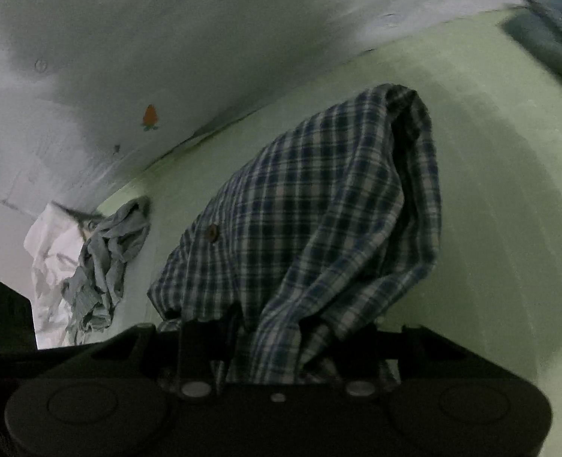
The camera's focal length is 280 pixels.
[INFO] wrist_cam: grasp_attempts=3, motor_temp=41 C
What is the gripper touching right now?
It is touching a dark checkered piece of cloth with a button on it.

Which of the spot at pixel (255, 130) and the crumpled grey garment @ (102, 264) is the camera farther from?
The crumpled grey garment @ (102, 264)

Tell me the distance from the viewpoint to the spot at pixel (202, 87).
41.0 cm

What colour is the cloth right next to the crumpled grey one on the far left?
White

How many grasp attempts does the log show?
3 attempts

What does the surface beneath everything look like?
It is a smooth, pale green surface.

